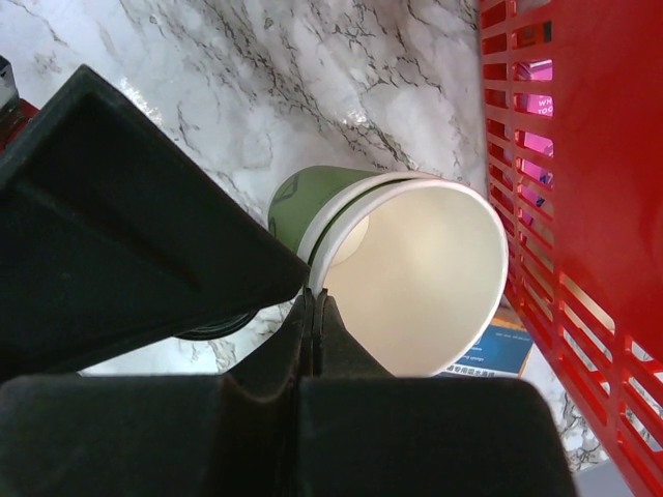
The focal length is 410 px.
Need the camera-distance difference: point (439, 19) minus point (628, 345). Report lengths in mm. Roughly is fine. Answer: 108
Is point (197, 26) further back in the scene than point (457, 281)? Answer: Yes
how far point (526, 220) from point (439, 19)
Report lengths in mm. Roughly is fine. Answer: 139
Hey, which is nearer the camera, point (526, 220) or point (479, 223)? Answer: point (479, 223)
Could you estimate how far point (294, 22) is from the camera? Report lengths in mm. Roughly is fine. Answer: 252
Work out how far point (197, 26) is from point (457, 281). Report lengths in mm. Roughly is fine. Answer: 217
